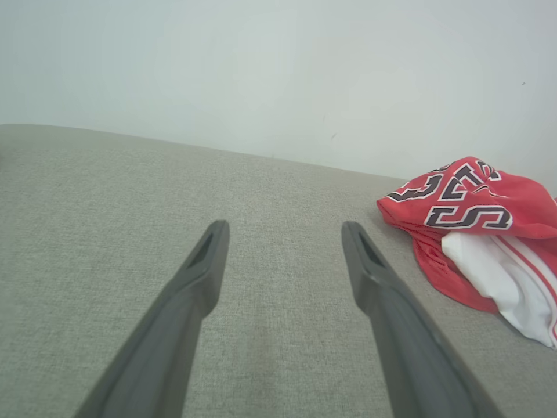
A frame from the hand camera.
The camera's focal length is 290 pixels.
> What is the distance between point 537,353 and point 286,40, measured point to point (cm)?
53.2 centimeters
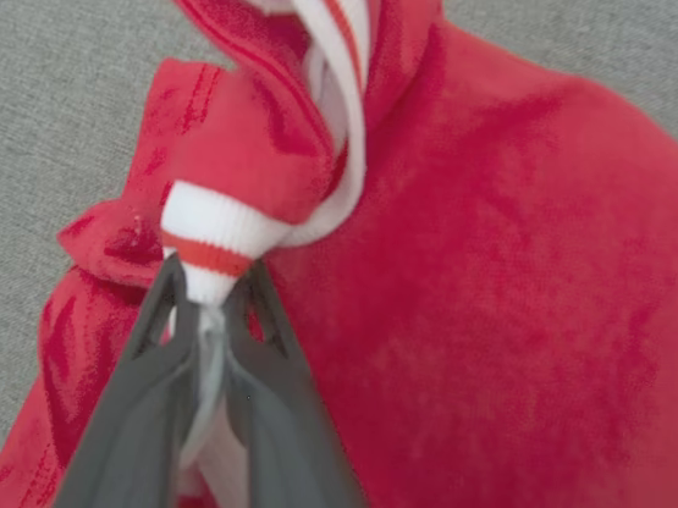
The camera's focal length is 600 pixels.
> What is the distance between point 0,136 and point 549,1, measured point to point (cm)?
16.3 centimeters
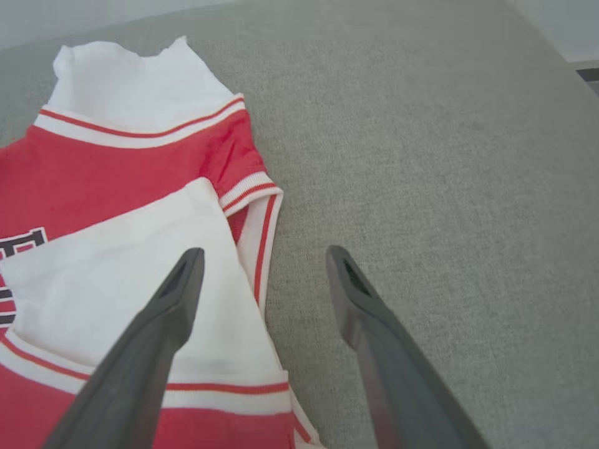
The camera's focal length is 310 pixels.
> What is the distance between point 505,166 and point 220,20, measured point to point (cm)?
29.1 centimeters
